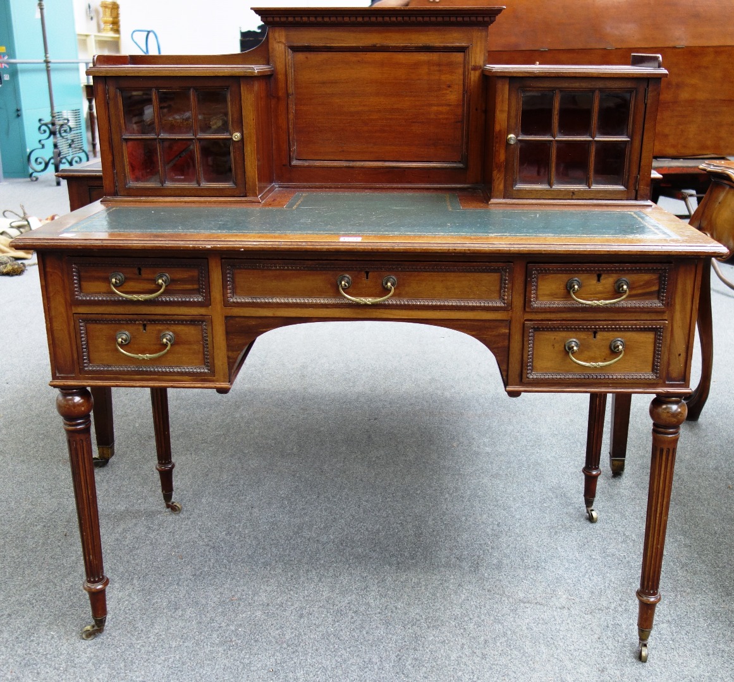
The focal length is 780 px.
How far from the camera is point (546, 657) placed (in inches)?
72.6

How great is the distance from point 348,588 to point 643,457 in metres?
1.28

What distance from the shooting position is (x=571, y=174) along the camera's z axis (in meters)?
2.03

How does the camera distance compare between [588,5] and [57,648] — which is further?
[588,5]

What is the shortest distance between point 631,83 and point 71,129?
305 inches

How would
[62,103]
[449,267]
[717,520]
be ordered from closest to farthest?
[449,267] → [717,520] → [62,103]

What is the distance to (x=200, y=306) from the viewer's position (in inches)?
67.7

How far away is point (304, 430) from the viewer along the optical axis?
9.93 ft

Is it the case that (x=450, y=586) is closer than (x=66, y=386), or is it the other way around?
(x=66, y=386)

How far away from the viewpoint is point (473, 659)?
6.03 feet

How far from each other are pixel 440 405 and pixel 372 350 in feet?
2.28

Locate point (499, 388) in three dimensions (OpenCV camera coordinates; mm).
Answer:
(577, 206, 3396)

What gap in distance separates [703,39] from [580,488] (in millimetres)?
2569

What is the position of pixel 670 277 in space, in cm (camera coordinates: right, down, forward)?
(64, -13, 163)

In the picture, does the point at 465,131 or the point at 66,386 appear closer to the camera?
the point at 66,386

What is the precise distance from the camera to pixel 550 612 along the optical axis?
6.57 feet

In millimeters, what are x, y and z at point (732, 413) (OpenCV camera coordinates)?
(1469, 291, 3125)

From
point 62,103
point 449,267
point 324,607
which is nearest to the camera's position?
point 449,267

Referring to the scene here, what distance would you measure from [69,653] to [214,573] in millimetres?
426

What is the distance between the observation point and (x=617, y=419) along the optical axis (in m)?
2.64

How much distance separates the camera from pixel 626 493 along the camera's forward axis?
257 cm

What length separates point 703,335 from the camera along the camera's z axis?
119 inches

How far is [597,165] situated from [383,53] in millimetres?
663
